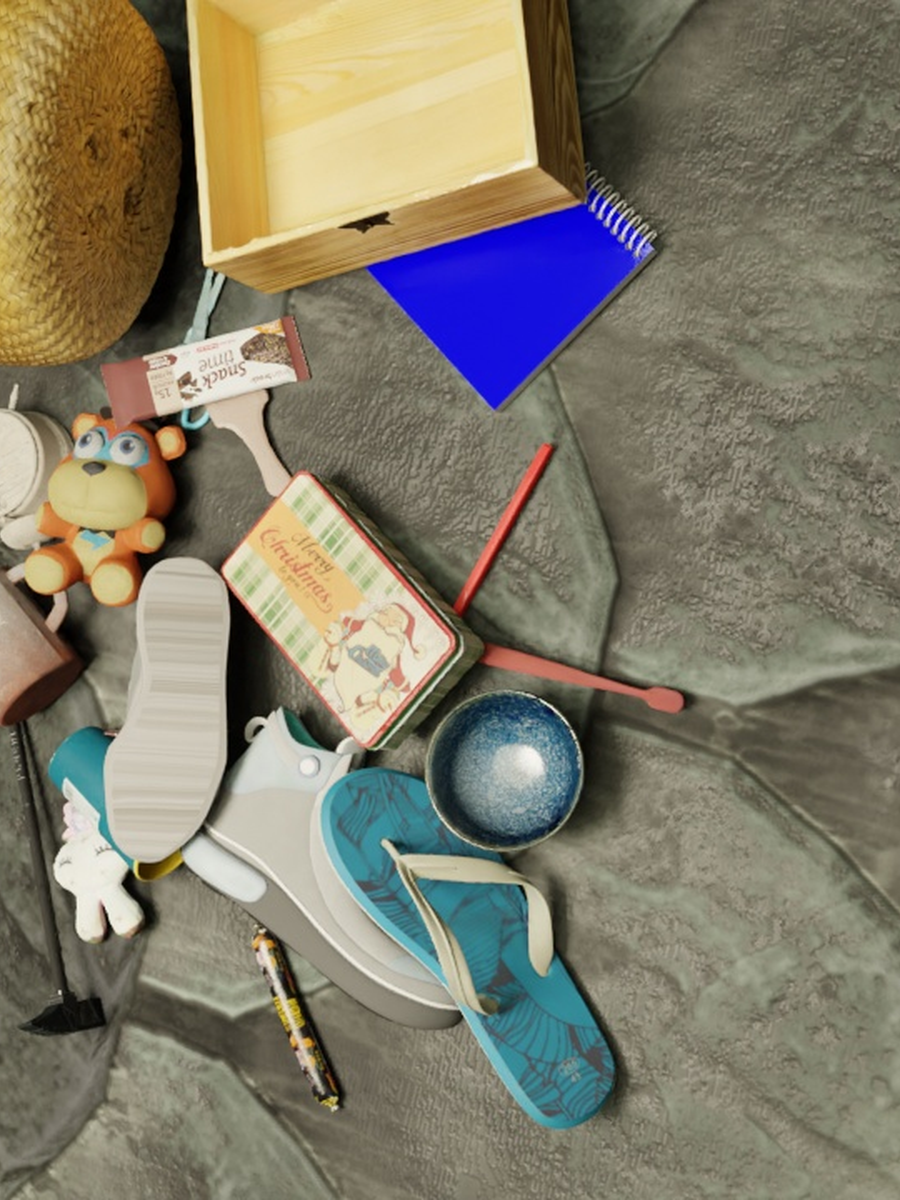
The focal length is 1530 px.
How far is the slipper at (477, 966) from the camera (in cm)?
108.2
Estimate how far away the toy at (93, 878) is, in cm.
126.0
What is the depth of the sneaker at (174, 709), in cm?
119.3
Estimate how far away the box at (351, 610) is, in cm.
114.8
